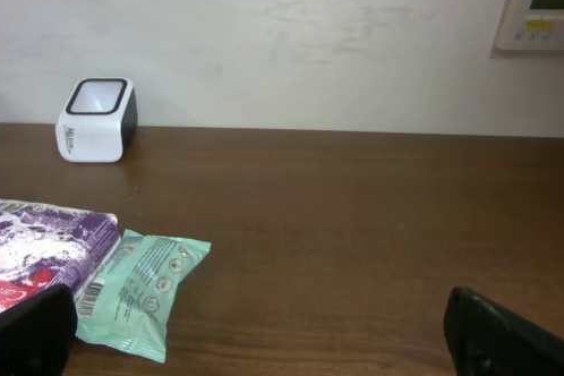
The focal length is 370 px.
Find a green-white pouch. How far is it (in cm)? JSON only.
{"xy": [125, 304], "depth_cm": 25.6}
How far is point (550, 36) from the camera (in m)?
0.524
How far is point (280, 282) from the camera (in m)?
0.331
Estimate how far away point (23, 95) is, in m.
0.621
